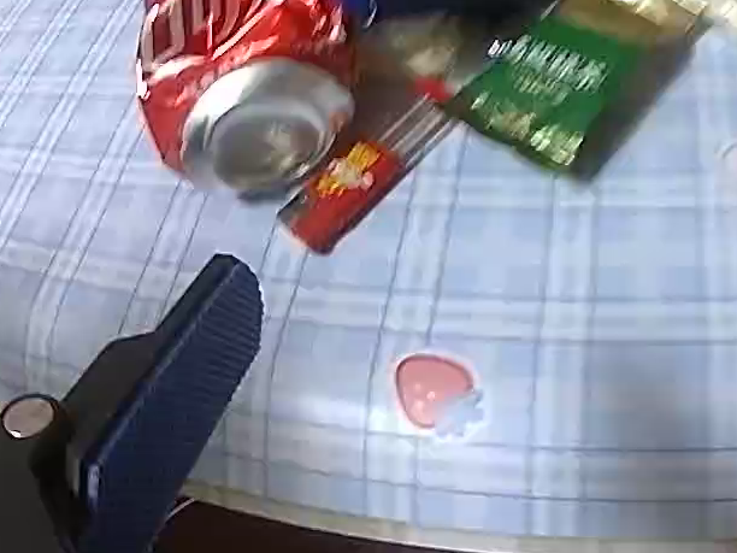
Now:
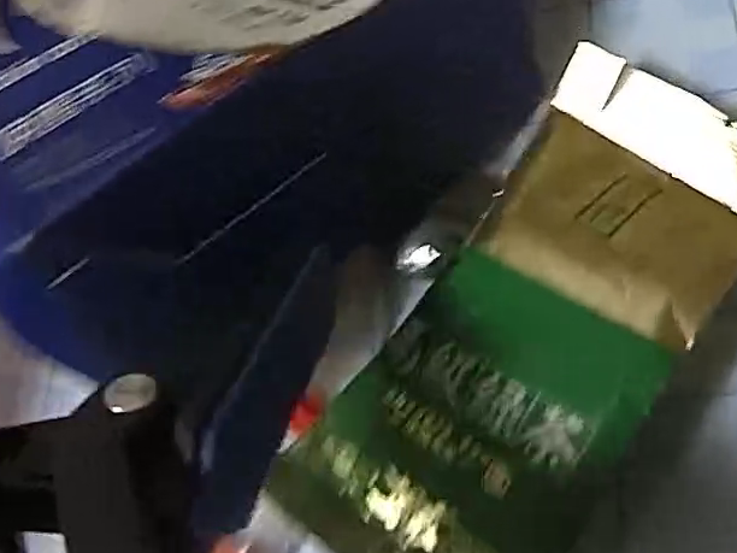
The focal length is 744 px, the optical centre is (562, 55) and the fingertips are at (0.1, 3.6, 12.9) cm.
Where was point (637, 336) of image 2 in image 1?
[624, 43]
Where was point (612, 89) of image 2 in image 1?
out of view
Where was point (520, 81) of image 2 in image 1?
out of view
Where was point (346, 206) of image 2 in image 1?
[464, 2]
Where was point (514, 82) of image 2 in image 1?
out of view
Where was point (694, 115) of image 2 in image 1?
out of view
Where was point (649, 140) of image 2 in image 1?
out of view
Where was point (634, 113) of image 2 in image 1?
out of view
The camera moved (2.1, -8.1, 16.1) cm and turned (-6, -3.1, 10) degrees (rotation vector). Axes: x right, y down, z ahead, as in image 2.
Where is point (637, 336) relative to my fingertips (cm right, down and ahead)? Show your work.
Match in image 1: (624, 43)
Lens distortion: large, but it mostly cancels out here
Without the rotation = (624, 43) rotated by (6, 3.1, -10) degrees = (655, -50)
Parallax in y = -50 - 336 = -386 px
Pixels from centre = -50 - 55 = -105 px
Depth = (focal length · move down - pixels from centre · move ahead) / parallax = (744 · (-8.1) - (-105) · 16.1) / (-386) = (-6026.4 - (-1690.5)) / (-386) = -4335.9 / (-386) = 11.2 cm
Right of the camera ≈ 1.2 cm
Down from the camera ≈ 4.5 cm
From the fingertips = (right, down, depth) - fingertips = (1.2, 4.5, 11.2) - (0.1, 3.6, 12.9) = (1.1, 0.9, -1.7) cm
Is that point where the fingertips would close? yes
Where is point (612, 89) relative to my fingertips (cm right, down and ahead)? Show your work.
Match in image 1: out of view, so can't triangulate
Estimated depth ≈ 15.1 cm
Right of the camera = (x - centre x) · depth / focal length = (612 - 562) · 15.1 / 744 = 1.0 cm
Down from the camera = (y - centre y) · depth / focal length = (89 - 55) · 15.1 / 744 = 0.7 cm
From the fingertips = (right, down, depth) - fingertips = (1.0, 0.7, 15.1) - (0.1, 3.6, 12.9) = (0.9, -2.9, 2.2) cm
Is that point where the fingertips would close? no
